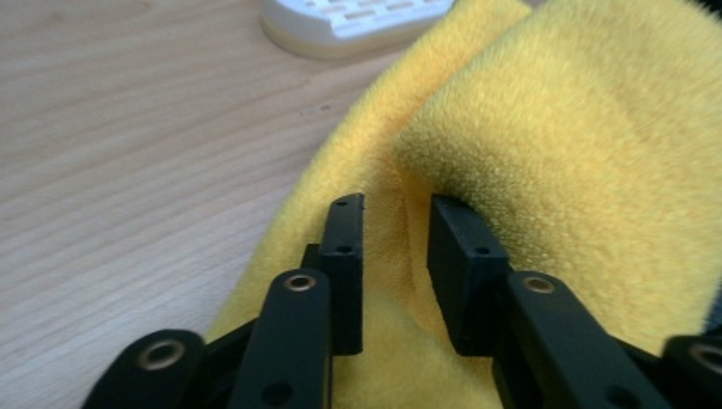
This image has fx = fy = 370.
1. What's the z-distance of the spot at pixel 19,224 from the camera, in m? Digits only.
0.128
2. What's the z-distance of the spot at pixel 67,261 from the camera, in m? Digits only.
0.124
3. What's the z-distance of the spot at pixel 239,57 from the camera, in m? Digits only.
0.197
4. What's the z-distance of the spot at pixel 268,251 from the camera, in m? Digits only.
0.101
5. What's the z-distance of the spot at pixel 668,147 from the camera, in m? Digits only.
0.087
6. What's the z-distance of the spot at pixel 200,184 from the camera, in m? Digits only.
0.149
